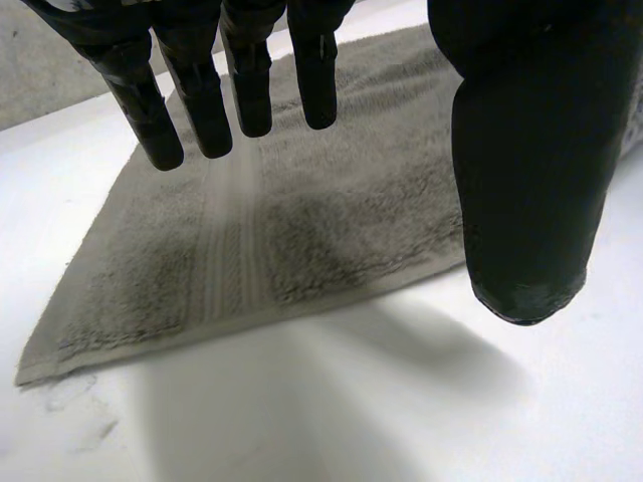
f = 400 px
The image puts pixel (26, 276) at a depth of 234 millimeters.
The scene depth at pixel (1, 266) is 247 millimeters.
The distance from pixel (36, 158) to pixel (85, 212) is 192 millimeters.
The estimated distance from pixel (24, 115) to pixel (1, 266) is 413 millimeters.
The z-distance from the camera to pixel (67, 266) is 231 millimeters.
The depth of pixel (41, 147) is 434 millimeters.
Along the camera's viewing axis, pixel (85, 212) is 281 millimeters out.
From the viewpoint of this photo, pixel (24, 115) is 545 millimeters away.
